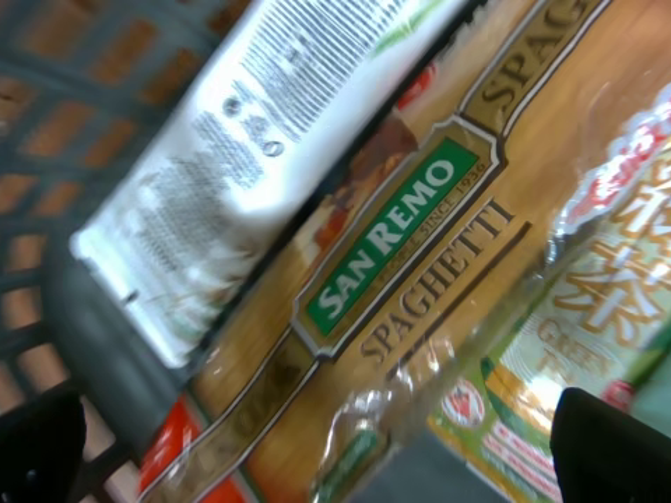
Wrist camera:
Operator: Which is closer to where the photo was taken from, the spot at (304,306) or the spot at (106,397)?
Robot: The spot at (304,306)
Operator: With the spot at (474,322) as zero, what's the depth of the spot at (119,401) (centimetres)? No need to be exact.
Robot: 8 cm
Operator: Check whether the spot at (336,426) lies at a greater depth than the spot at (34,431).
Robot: Yep
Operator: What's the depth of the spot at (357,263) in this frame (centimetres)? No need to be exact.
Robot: 14 cm
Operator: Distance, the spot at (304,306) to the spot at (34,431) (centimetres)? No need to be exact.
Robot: 8 cm
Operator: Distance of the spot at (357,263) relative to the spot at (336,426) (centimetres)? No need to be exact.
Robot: 5 cm
